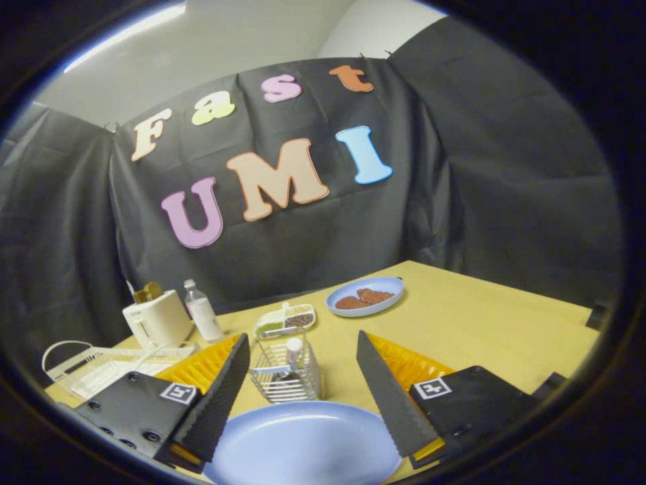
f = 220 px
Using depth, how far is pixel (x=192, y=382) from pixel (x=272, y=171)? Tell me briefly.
My estimate is 92.2 cm.
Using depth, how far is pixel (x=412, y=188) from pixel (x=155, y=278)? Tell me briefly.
My estimate is 128.1 cm.
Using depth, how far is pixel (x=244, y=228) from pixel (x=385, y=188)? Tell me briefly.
My estimate is 62.0 cm.
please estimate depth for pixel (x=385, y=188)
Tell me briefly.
I'd estimate 87.0 cm.
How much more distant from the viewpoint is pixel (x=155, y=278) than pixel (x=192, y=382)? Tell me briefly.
Approximately 77.1 cm.
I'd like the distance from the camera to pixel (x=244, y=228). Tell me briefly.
About 88.3 cm.
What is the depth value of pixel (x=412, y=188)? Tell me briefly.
85.0 cm.
